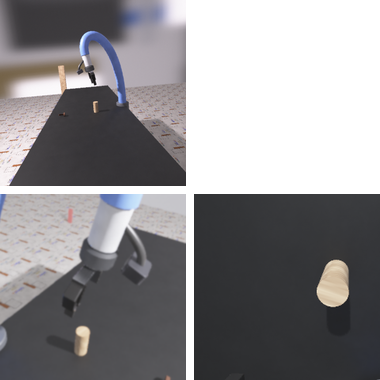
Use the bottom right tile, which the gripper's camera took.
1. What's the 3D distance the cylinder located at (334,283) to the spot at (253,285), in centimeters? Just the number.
13.2
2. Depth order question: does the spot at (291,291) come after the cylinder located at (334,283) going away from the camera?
yes
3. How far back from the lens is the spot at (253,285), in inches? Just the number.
11.8
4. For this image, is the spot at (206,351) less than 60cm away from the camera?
yes
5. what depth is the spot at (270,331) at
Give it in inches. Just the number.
12.6
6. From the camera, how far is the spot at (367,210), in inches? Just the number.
9.1
